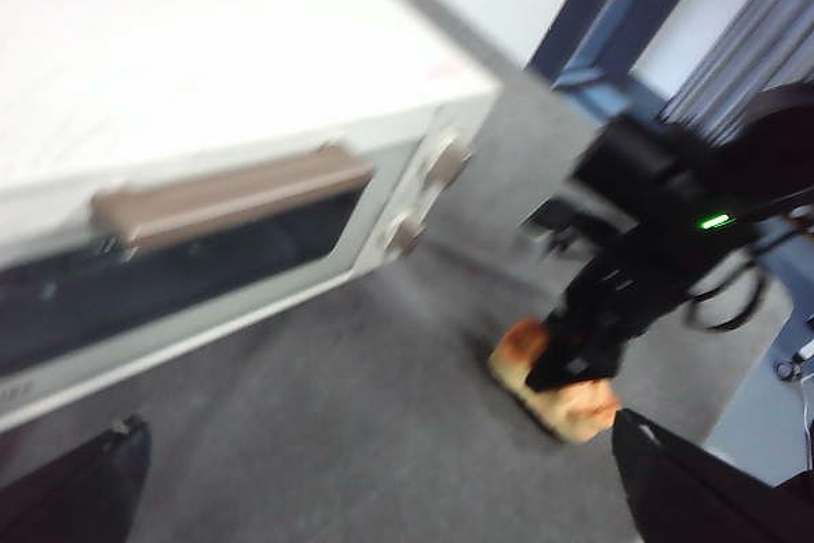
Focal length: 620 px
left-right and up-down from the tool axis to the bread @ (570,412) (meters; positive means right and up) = 0.14, -0.19
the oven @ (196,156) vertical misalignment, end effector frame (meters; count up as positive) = 0.03
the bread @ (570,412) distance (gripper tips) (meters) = 0.40
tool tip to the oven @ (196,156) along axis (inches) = 6
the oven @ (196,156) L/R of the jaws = left
